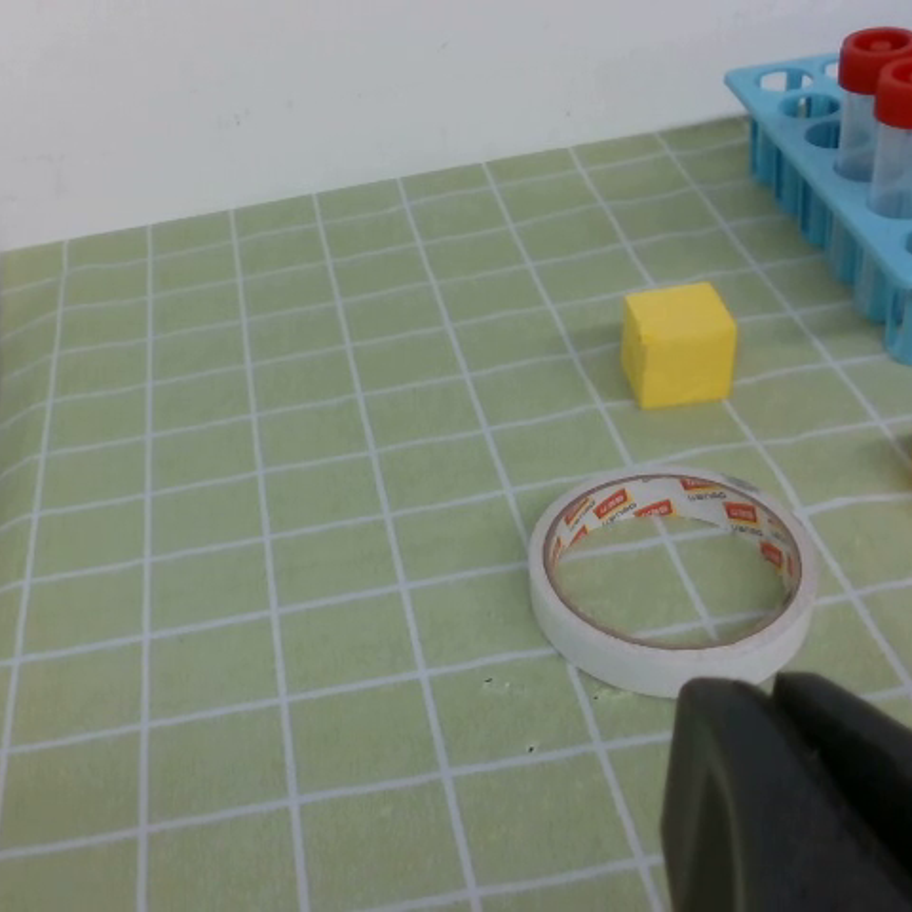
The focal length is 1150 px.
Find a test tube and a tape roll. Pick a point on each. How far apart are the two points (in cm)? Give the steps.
Test tube: pixel (895, 194), depth ≈ 48.3 cm
Tape roll: pixel (639, 665), depth ≈ 37.5 cm
Difference in the image plane ≈ 22.3 cm
Depth difference = 48.3 - 37.5 = 10.8 cm
Total distance = sqrt(difference in the image plane^2 + depth difference^2) = sqrt(22.3^2 + 10.8^2) = 24.8 cm
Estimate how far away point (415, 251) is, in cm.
62.7
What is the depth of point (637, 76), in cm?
66.5
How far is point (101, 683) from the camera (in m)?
0.422
